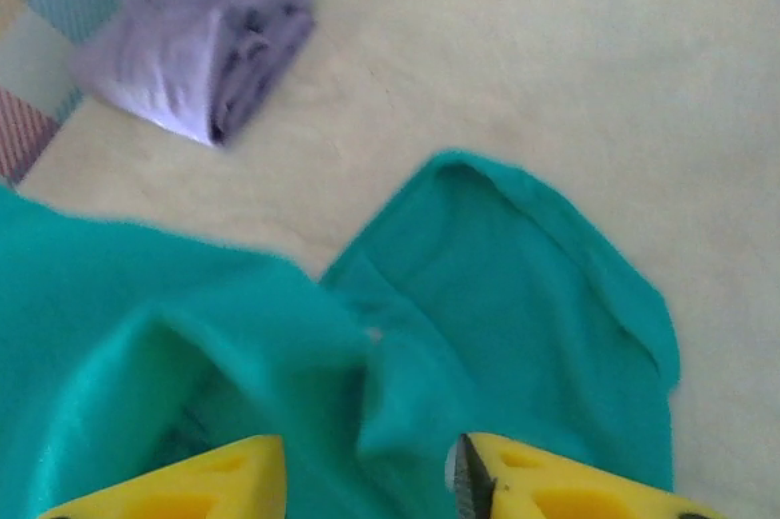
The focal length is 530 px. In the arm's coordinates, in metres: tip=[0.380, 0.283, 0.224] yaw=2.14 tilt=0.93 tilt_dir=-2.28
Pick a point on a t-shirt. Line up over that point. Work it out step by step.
T-shirt: pixel (517, 303)
Going straight down, the gripper lands at: (518, 484)
Gap right in the image ≈ 0.012 m
Gap up in the image ≈ 0.095 m
Image right, in the arm's axes = (cos(yaw), sin(yaw)) = (cos(2.14), sin(2.14)) = (-0.539, 0.842)
Image up, in the arm's axes = (-sin(yaw), cos(yaw)) = (-0.842, -0.539)
Move = gap right × image right + gap up × image up = 0.012 × (-0.539, 0.842) + 0.095 × (-0.842, -0.539) = (-0.086, -0.041) m
Target = tip + move = (0.380, 0.283) + (-0.086, -0.041) = (0.294, 0.242) m
Length of the move = √((-0.086)² + (-0.041)²) = 0.095 m
Lined up already (within 0.02 m)? 0.095 ≥ 0.02, so no
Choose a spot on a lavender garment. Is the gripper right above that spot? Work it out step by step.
Lavender garment: pixel (197, 48)
Going straight down, the gripper lands at: (518, 484)
Gap right in the image ≈ -0.211 m
Gap up in the image ≈ 0.337 m
Image right, in the arm's axes = (cos(yaw), sin(yaw)) = (cos(2.14), sin(2.14)) = (-0.539, 0.842)
Image up, in the arm's axes = (-sin(yaw), cos(yaw)) = (-0.842, -0.539)
Move = gap right × image right + gap up × image up = -0.211 × (-0.539, 0.842) + 0.337 × (-0.842, -0.539) = (-0.170, -0.359) m
Target = tip + move = (0.380, 0.283) + (-0.170, -0.359) = (0.210, -0.076) m
Length of the move = √((-0.170)² + (-0.359)²) = 0.397 m
Lined up (within 0.02 m)? 0.397 ≥ 0.02, so no
